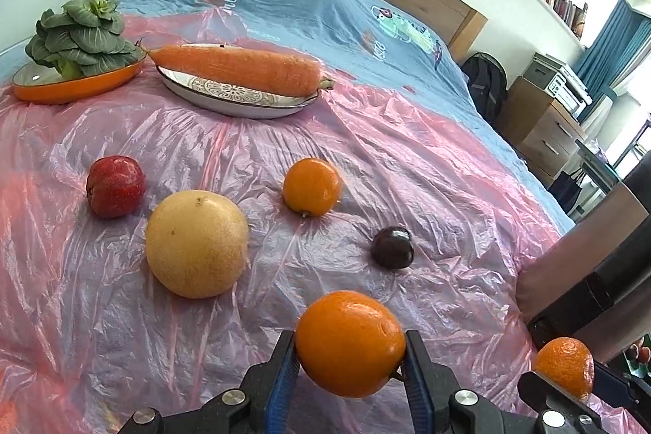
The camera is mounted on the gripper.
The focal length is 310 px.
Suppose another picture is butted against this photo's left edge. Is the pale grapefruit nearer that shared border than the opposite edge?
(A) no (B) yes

B

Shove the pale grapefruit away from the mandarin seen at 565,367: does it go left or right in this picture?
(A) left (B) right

A

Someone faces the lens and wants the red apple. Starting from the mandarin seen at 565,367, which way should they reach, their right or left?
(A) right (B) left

A

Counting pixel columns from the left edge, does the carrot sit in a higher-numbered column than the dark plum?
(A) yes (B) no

B

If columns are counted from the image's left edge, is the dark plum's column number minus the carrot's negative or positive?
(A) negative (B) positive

B

